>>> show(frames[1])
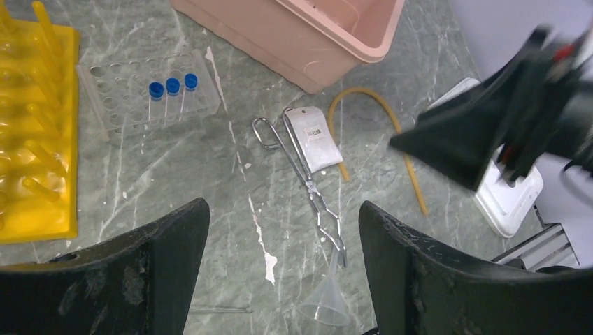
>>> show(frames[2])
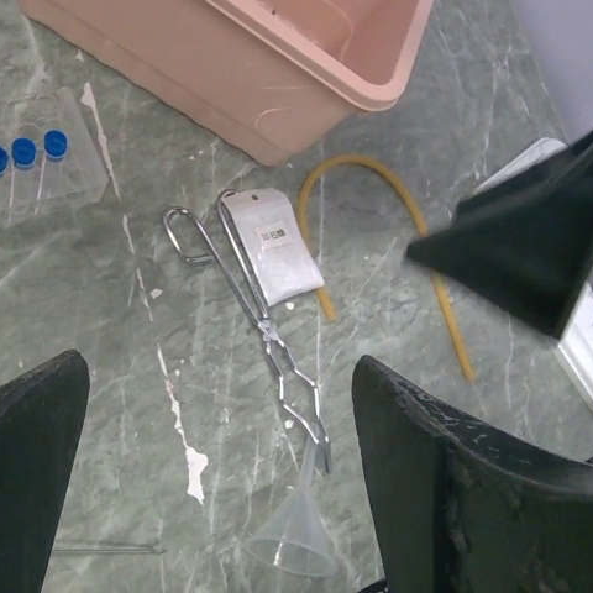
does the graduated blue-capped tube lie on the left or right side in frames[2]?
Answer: left
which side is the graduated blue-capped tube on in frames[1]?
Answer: left
